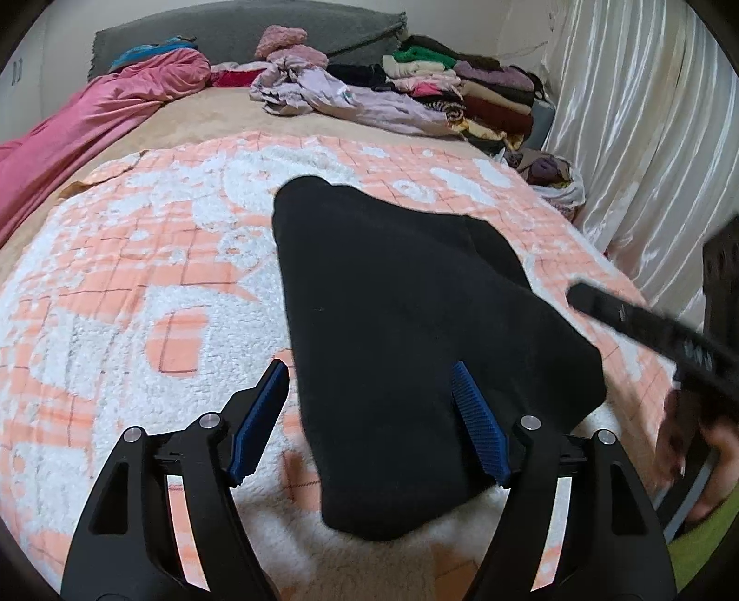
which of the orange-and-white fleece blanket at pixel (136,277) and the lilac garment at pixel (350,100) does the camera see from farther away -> The lilac garment
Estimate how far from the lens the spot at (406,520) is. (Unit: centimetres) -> Roughly 8.9 cm
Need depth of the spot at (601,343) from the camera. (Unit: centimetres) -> Roughly 23.9 cm
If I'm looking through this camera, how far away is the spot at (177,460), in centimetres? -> Roughly 5.7 cm
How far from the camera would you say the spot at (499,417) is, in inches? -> Roughly 3.0 in
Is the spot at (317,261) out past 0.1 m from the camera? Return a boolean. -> True
